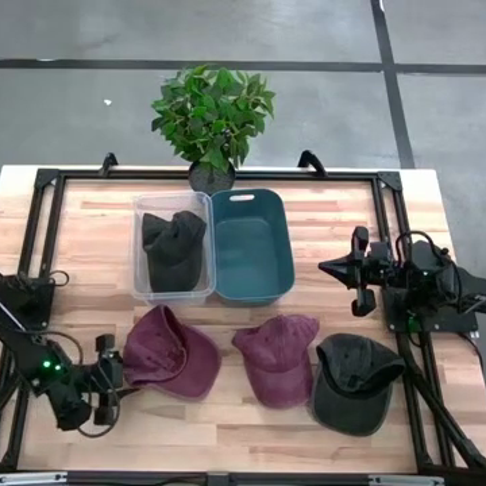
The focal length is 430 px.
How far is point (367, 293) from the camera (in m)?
0.83
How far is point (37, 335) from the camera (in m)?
0.78
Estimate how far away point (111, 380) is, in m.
0.82
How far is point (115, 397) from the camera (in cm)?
87.8
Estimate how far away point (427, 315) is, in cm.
94.2
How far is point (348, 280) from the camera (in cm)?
88.9
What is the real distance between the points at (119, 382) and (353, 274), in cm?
50.6
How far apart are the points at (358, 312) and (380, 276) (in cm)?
8.6
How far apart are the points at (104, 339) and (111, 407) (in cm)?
13.4
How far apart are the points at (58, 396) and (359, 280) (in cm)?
61.2
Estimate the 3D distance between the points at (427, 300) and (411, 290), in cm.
3.7
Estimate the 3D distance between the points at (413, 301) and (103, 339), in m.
0.66
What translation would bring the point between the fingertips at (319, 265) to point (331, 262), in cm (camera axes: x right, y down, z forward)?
2.3, -0.6, -0.7
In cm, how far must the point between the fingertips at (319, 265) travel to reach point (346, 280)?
6.4
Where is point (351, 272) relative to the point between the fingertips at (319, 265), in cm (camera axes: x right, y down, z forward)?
5.6, 1.2, -3.6
